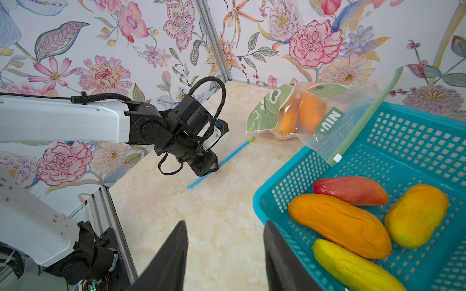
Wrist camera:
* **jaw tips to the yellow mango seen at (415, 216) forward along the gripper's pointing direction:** 120 mm
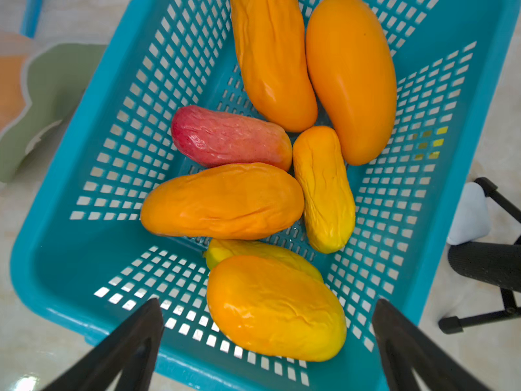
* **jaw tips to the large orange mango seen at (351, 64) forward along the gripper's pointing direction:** 163 mm
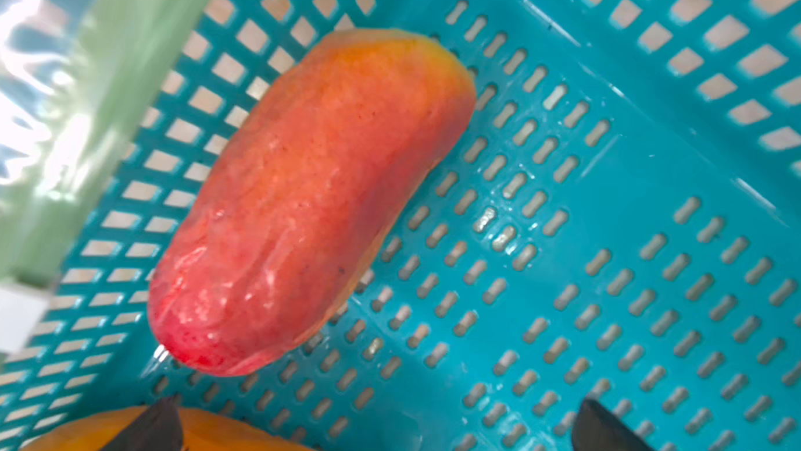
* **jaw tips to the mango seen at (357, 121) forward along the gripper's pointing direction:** 40 mm
